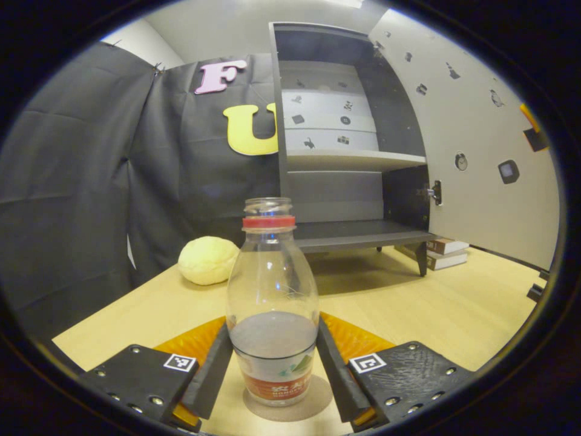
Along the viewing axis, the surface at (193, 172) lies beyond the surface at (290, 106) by 5 inches.
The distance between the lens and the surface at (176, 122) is 29 inches.
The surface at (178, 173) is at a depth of 30 inches.
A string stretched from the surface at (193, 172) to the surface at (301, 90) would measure 24 inches.
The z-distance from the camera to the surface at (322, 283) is 19 inches.
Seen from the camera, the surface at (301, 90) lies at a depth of 25 inches.
